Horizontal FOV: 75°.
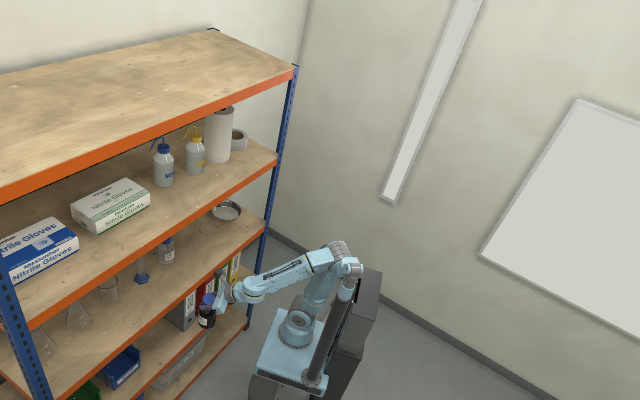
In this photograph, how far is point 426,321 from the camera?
3034 millimetres

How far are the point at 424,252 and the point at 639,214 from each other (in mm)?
1169

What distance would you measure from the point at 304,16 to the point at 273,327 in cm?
172.2

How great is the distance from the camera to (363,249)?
3.03 meters

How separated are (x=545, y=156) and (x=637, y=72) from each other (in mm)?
501

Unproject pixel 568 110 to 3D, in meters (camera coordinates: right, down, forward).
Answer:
(1.173, -0.422, 1.983)

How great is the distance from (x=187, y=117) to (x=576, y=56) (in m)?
1.71

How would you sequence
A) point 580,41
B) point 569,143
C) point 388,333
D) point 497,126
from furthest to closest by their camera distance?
point 388,333, point 497,126, point 569,143, point 580,41

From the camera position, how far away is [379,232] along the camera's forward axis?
2888 millimetres

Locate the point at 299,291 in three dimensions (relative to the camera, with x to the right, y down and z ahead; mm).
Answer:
(-151, 674, 3095)

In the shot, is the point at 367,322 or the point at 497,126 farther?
the point at 497,126

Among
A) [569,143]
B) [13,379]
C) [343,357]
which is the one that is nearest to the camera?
[13,379]

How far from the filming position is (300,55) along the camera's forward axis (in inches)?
101.21

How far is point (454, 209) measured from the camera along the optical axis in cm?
252.0

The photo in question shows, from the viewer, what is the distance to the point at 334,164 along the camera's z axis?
2.82 m

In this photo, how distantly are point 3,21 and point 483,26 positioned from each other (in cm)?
188.0

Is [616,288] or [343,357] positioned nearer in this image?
[343,357]

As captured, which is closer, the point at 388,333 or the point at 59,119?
the point at 59,119

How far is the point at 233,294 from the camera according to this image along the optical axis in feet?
4.93

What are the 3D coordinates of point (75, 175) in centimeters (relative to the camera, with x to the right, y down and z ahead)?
(-89.4, -9.0, 153.6)

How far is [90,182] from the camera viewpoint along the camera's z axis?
1525 mm

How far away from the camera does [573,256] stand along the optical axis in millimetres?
2250

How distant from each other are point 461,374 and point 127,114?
2664 millimetres
